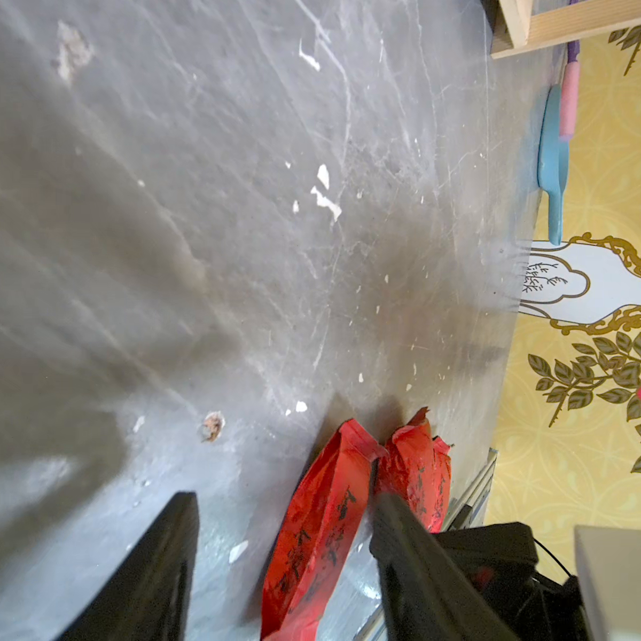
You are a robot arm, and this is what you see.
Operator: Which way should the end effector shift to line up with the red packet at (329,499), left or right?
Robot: Right.
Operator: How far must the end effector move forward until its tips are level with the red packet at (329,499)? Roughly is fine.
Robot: Roughly 5 centimeters.
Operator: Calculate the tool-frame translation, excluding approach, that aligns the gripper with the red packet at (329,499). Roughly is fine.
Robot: 2 centimeters right, then 6 centimeters down.
